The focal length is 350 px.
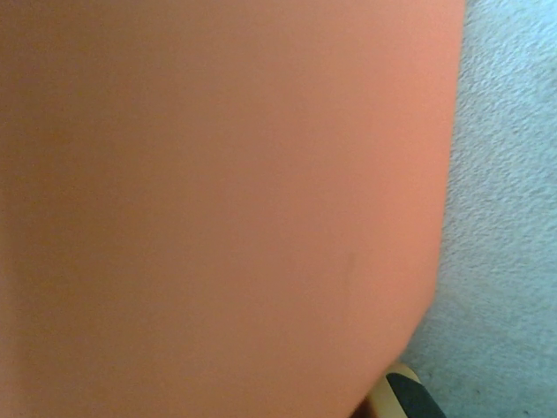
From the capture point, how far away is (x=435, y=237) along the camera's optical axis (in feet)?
0.22

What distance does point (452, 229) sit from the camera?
0.212 ft

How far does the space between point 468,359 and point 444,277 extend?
0.02 m

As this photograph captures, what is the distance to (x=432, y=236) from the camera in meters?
0.07

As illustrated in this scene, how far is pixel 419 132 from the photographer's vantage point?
6.3 cm

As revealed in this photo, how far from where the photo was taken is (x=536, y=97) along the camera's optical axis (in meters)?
0.05

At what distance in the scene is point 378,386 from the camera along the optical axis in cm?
6.0

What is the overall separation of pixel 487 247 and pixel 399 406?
0.102 ft

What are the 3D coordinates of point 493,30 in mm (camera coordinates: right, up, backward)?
(35, 29, -57)

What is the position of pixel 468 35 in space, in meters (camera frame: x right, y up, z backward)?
(0.033, 0.030, -0.059)

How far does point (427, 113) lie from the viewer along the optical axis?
0.06 meters

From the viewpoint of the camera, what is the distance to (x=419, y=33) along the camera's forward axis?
0.06 m

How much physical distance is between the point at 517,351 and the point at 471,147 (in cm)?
3.7

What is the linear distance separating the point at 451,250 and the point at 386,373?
0.085ft

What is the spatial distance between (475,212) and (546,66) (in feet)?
0.08

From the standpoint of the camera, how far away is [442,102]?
2.47 inches

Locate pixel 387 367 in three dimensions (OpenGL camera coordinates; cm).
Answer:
(2.1, -3.0, -6.5)

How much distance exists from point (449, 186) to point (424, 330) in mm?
29
